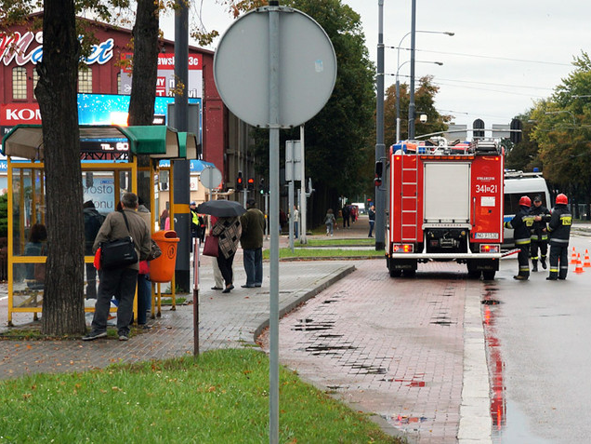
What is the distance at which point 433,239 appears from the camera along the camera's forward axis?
891 inches

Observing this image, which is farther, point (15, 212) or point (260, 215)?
point (260, 215)

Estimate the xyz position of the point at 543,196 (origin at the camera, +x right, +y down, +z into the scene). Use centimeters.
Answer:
(898, -91, 3603)

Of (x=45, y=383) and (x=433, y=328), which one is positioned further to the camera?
(x=433, y=328)

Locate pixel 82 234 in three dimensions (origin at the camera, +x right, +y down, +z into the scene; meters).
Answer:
(-2.54, 0.14, 11.79)

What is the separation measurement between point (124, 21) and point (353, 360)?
782cm

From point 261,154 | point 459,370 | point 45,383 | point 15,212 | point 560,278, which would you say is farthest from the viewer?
point 261,154

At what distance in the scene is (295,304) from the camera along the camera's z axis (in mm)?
16392

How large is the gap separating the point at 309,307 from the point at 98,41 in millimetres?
5582

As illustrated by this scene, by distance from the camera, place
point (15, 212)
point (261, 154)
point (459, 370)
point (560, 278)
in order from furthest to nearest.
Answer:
point (261, 154)
point (560, 278)
point (15, 212)
point (459, 370)

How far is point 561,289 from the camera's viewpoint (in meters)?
19.8

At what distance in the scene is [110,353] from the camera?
10.3 m

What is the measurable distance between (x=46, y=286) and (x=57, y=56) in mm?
2681

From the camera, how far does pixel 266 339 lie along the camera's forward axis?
12.4 meters

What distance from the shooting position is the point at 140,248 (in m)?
12.1

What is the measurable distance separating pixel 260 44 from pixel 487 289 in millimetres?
15386

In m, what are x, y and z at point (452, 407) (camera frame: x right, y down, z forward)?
(1.27, 1.50, 8.06)

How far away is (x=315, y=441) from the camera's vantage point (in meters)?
6.22

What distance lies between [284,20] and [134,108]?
31.3ft

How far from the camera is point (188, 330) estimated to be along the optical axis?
1221cm

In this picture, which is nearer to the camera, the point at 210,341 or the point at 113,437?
the point at 113,437

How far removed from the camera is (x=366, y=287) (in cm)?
2088

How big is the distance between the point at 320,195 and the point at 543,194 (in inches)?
1381
